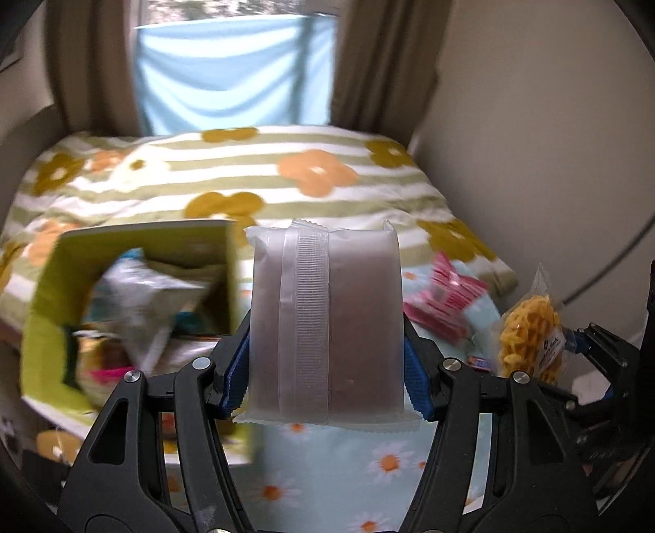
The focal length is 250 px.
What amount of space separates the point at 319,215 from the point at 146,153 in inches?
33.13

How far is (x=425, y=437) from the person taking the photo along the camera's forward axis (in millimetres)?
307

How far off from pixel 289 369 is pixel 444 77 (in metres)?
1.375

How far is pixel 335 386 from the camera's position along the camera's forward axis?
9.0 cm

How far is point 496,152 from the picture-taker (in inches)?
29.84

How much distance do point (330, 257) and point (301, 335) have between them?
34 millimetres

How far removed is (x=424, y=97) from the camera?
1.083 meters

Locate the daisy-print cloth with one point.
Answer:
[340,463]

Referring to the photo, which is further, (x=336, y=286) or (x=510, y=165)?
(x=510, y=165)

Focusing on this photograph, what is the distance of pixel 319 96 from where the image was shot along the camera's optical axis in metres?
1.233

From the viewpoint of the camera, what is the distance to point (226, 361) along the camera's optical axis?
7.8cm

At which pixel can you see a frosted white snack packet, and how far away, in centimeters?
(326,324), 9.6 centimeters

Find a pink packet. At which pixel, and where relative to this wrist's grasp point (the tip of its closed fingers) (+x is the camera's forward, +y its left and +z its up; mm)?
(442, 299), offset (238, -185, -36)

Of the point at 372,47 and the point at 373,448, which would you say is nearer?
the point at 373,448

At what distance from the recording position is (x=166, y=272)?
0.283 metres

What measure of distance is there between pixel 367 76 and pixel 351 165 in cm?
54.1

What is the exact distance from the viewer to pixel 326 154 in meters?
1.030

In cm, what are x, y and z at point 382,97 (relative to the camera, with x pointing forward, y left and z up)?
(114.6, -30.2, 84.7)

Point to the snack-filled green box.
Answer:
(41, 312)

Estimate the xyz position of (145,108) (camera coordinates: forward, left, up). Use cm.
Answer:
(96.8, 103.3, 83.0)

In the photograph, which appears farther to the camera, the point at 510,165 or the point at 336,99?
the point at 336,99
